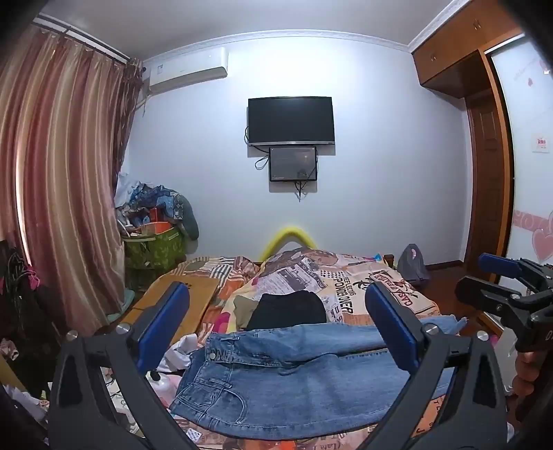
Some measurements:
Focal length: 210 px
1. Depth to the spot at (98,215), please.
I'd say 127.6 cm.
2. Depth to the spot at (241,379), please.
I'd say 38.5 cm.
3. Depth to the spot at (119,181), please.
I'd say 164.2 cm.
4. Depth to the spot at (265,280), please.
I'd say 97.9 cm.
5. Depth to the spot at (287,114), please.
I'd say 163.5 cm.
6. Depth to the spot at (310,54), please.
I'd say 156.0 cm.
